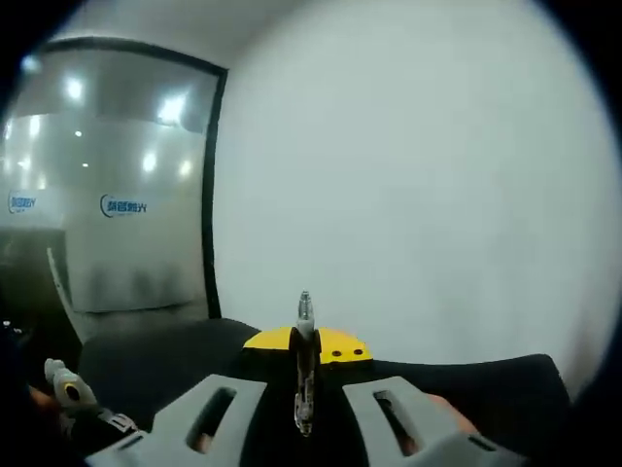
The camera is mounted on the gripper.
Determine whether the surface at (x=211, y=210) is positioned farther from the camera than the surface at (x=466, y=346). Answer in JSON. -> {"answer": true}
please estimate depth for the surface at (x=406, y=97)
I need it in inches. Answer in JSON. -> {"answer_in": 14.9}
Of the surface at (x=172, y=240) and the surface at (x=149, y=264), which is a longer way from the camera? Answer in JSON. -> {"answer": "surface at (x=172, y=240)"}
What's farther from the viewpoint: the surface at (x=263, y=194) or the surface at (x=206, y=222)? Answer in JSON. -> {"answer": "surface at (x=206, y=222)"}
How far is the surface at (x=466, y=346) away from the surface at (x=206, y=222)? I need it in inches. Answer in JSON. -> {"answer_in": 42.8}
